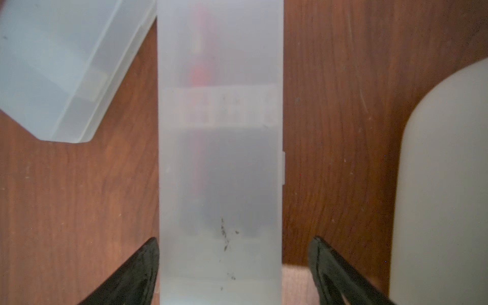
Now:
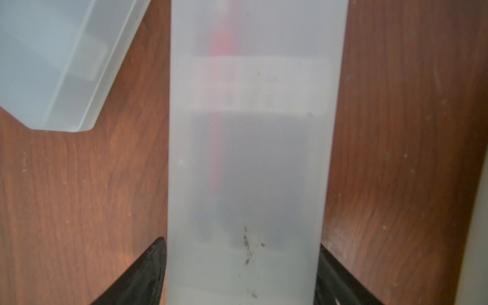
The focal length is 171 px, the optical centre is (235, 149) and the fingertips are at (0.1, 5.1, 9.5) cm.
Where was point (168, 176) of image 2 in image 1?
[159, 181]
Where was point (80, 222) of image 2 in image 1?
[75, 223]
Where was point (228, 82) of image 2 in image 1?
[204, 105]
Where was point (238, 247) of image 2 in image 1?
[217, 237]
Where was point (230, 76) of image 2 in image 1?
[206, 100]
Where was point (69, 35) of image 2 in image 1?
[78, 67]
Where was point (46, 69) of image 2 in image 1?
[58, 93]
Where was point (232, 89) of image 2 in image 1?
[207, 111]
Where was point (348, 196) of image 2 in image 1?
[302, 195]
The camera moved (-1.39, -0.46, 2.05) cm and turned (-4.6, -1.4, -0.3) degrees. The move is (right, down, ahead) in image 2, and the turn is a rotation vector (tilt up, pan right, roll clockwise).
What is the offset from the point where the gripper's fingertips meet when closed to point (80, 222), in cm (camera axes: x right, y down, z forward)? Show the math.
In image 1: (75, 223)
Lens distortion: small
Corrected for the turn = (75, 223) rotated by (4.6, 1.4, 0.3) degrees = (87, 205)
Disparity in y = 205 - 222 = -17 px
Pixels from centre = 205 - 149 = 56 px
Depth = (focal length * move down - pixels from centre * move ahead) / disparity = (171 * (-0.46) - 56 * 2.05) / (-17) = (-78.66 - 114.8) / (-17) = -193.46 / (-17) = 11.4 cm
Right of the camera ~ -10.3 cm
Down from the camera ~ 4.5 cm
From the fingertips = (right, down, depth) - fingertips = (-10.3, 4.5, 11.4) - (0.1, 5.1, 9.5) = (-10.4, -0.6, 1.9) cm
Is that point where the fingertips would close? no
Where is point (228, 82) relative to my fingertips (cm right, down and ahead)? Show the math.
In image 1: (204, 105)
Lens distortion: small
Corrected for the turn = (204, 105) rotated by (4.6, 1.4, 0.3) degrees = (208, 90)
Disparity in x = 208 - 228 = -20 px
Pixels from centre = 208 - 235 = -27 px
Depth = (focal length * move right - pixels from centre * move ahead) / disparity = (171 * (-1.39) - (-27) * 2.05) / (-20) = (-237.69 - (-55.35)) / (-20) = -182.34 / (-20) = 9.1 cm
Right of the camera ~ -0.4 cm
Down from the camera ~ -3.4 cm
From the fingertips = (right, down, depth) - fingertips = (-0.4, -3.4, 9.1) - (0.1, 5.1, 9.5) = (-0.5, -8.5, -0.4) cm
Is that point where the fingertips would close? no
